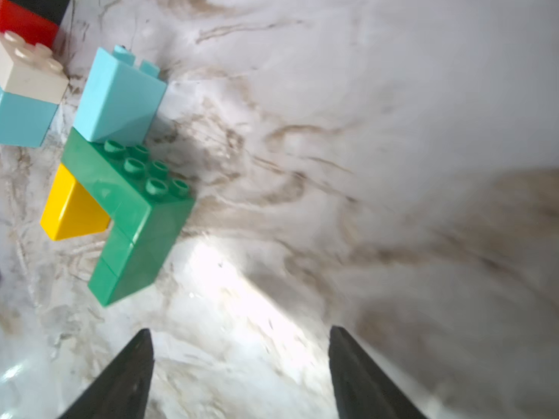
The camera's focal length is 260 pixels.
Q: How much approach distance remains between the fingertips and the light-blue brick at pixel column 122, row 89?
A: 0.066 metres
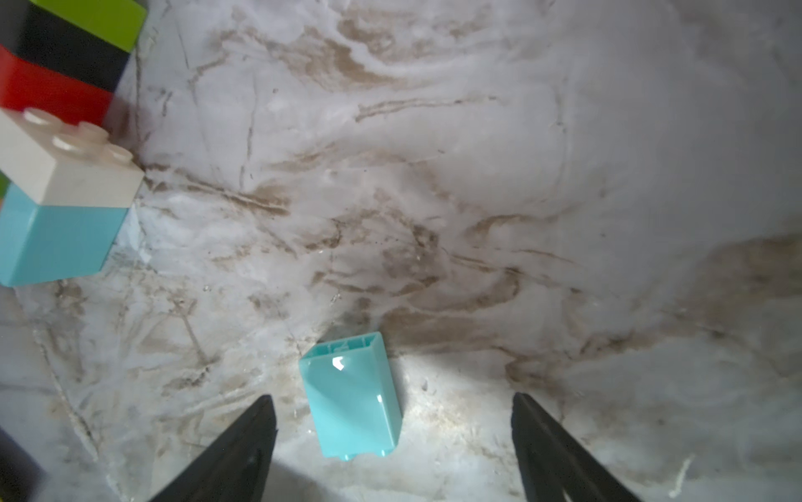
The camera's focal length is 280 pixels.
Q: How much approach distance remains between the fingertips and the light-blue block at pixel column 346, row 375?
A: 0.013 metres
